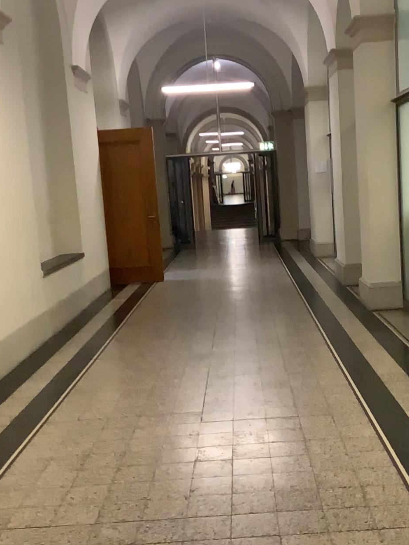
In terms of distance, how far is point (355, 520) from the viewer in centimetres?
293

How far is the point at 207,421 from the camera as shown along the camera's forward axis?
4272mm

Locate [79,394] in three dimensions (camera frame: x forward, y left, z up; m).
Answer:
(5.00, 0.88, -0.86)

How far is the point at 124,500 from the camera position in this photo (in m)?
3.29

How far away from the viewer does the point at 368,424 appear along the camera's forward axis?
4.00 meters

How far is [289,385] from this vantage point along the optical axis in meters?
4.86

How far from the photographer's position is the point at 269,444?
3.84m

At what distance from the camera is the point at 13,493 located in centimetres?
347

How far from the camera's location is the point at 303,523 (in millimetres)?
2936

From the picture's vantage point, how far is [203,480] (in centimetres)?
343
